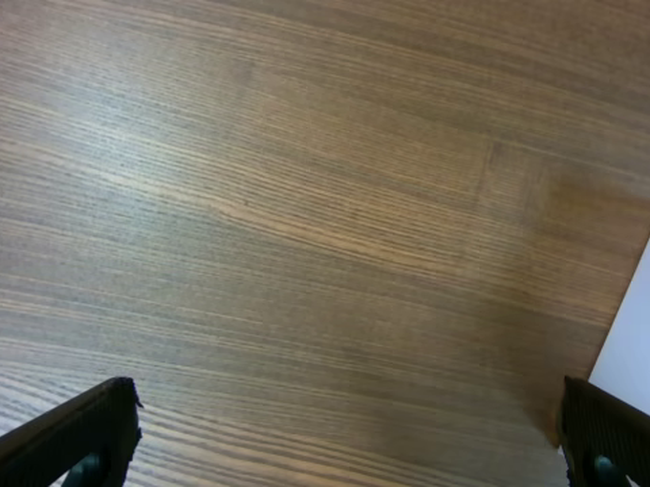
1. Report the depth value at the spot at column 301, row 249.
Approx. 0.279 m
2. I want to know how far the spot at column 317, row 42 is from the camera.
Approx. 0.279 m
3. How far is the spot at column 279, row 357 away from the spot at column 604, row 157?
Approx. 0.257 m
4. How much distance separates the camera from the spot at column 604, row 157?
Approx. 0.291 m
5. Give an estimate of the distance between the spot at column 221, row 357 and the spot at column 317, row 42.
Approx. 0.207 m
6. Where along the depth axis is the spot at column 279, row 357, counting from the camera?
Approx. 0.278 m
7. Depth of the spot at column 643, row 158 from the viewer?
Approx. 0.293 m
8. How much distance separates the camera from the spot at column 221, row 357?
Approx. 0.276 m
